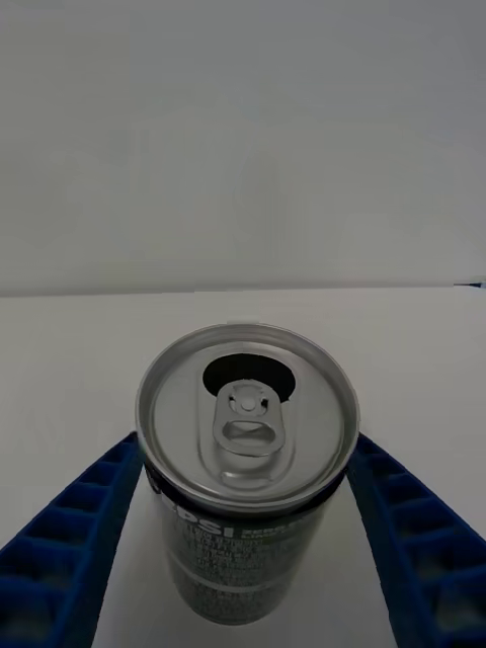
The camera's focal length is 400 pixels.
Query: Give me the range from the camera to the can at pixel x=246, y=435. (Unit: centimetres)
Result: 9.2 centimetres
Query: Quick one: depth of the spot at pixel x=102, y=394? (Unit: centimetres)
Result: 21.9 centimetres
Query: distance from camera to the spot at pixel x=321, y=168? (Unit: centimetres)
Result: 24.4 centimetres
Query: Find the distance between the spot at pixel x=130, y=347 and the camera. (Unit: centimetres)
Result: 24.7 centimetres
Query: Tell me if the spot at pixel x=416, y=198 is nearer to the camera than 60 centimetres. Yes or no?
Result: yes
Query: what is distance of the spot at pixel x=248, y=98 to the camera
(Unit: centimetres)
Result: 21.3 centimetres
